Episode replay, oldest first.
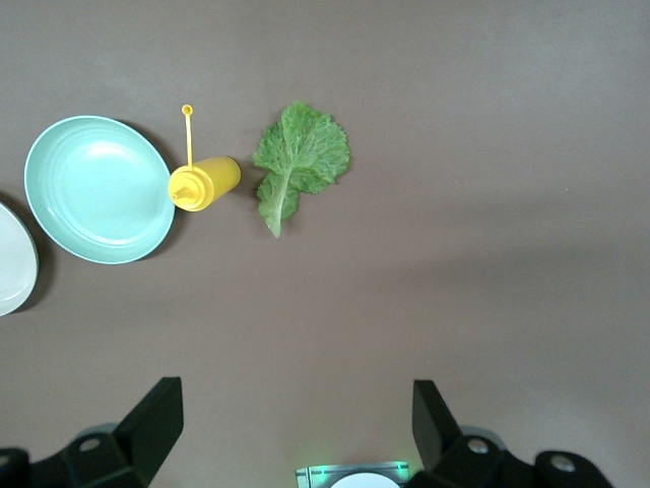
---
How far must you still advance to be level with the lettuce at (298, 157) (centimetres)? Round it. 37
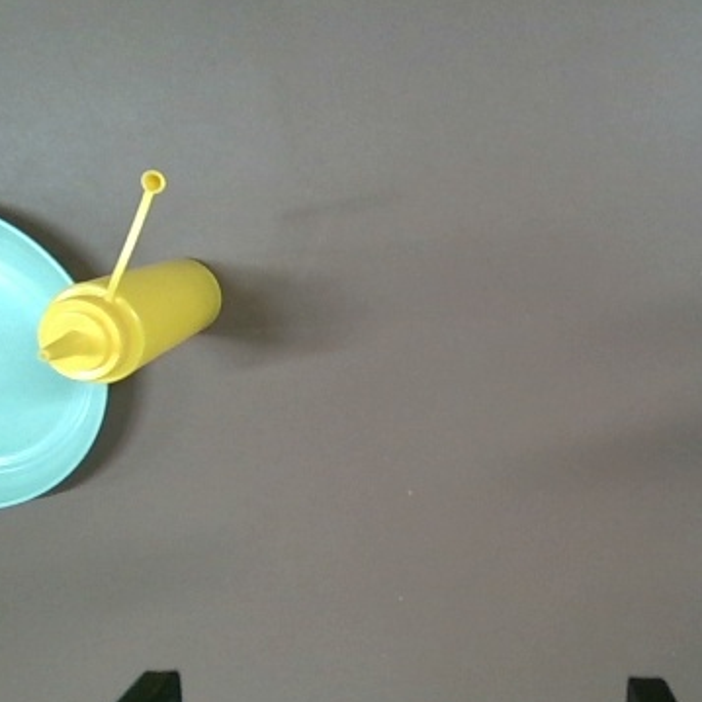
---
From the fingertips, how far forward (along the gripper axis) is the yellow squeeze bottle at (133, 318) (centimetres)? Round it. 20
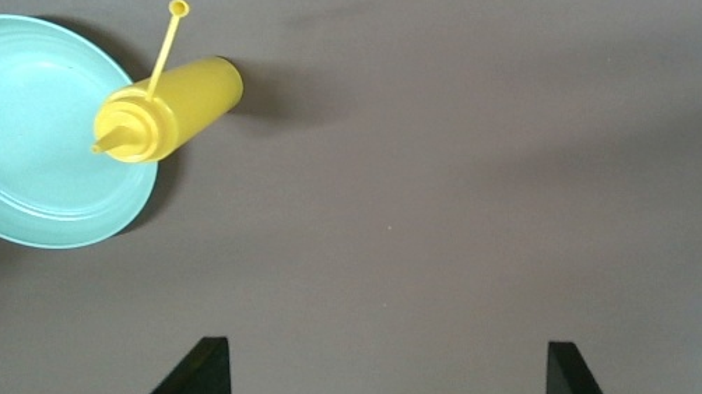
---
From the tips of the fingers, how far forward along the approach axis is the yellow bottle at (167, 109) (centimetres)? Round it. 17
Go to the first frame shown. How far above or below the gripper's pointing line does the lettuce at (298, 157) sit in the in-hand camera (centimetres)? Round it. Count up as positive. +13
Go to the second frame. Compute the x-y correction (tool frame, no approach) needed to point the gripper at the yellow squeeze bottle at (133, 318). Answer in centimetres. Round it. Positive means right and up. (-14, +8)
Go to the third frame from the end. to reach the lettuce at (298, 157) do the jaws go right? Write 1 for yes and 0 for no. 0
